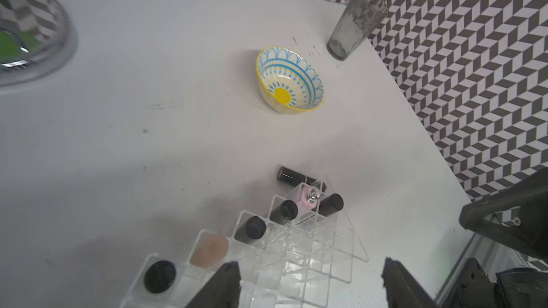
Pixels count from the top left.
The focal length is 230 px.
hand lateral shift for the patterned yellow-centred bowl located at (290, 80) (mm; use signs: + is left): 21
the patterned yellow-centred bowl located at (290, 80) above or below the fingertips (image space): above
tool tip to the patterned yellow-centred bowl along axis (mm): 358
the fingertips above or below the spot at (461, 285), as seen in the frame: above
